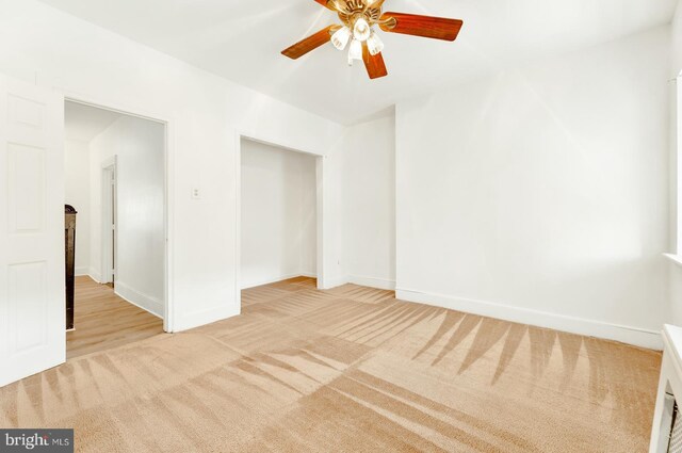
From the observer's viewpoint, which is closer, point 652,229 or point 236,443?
point 236,443

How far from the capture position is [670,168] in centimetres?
238

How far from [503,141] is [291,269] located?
412cm

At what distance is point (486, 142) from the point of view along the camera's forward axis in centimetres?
332

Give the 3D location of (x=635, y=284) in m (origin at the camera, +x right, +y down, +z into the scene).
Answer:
(2.64, 0.51, 2.57)

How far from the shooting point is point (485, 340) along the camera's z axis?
8.80ft

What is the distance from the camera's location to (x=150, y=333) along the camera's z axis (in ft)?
9.42

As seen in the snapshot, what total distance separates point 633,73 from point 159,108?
4.35m

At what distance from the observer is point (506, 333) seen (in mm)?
2844

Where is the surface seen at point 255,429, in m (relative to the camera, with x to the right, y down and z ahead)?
(-0.47, 1.10, 1.56)

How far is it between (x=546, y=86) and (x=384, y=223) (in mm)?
2595

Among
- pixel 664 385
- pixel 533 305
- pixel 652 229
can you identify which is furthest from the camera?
pixel 533 305

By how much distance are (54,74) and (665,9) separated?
15.5 feet

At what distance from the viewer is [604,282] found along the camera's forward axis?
2691mm

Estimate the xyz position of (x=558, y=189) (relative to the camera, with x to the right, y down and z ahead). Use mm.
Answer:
(2196, -376, 2895)

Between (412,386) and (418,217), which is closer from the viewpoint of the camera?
(412,386)

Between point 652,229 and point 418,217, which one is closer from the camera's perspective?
point 652,229

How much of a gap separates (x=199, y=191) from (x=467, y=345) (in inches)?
120

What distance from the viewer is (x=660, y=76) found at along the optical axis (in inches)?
97.3

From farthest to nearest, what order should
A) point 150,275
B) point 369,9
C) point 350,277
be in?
point 350,277 > point 150,275 > point 369,9

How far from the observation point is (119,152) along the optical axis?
14.5 ft

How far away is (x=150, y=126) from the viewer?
11.7 ft

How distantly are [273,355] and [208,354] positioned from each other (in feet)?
1.81
